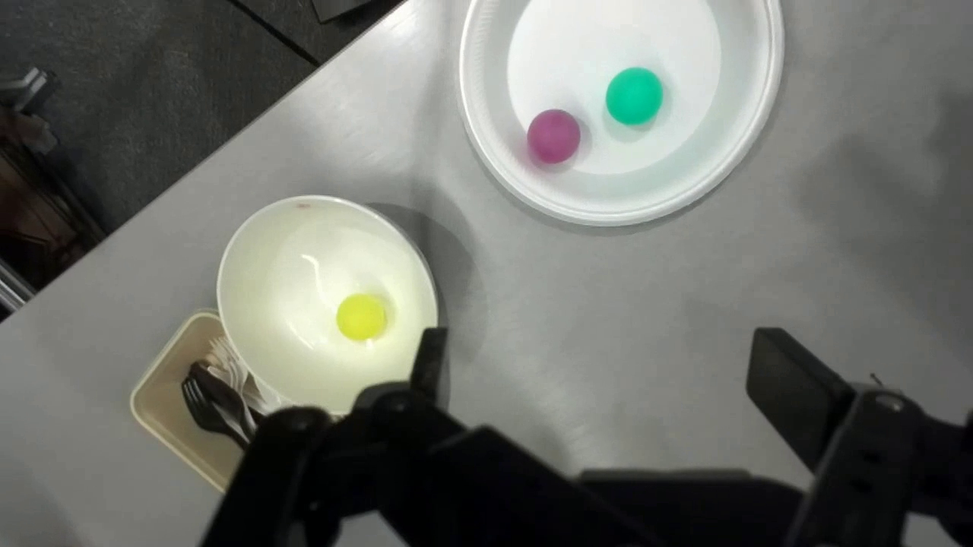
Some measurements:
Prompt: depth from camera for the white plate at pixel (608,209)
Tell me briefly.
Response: The camera sees the white plate at pixel (608,209) at a depth of 43.0 cm.

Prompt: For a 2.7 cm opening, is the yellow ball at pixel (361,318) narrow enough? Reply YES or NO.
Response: NO.

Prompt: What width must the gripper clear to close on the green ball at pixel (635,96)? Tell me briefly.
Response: The width across the green ball at pixel (635,96) works out to 4.0 cm.

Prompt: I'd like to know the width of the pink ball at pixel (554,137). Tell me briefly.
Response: Edge to edge, the pink ball at pixel (554,137) spans 3.9 cm.

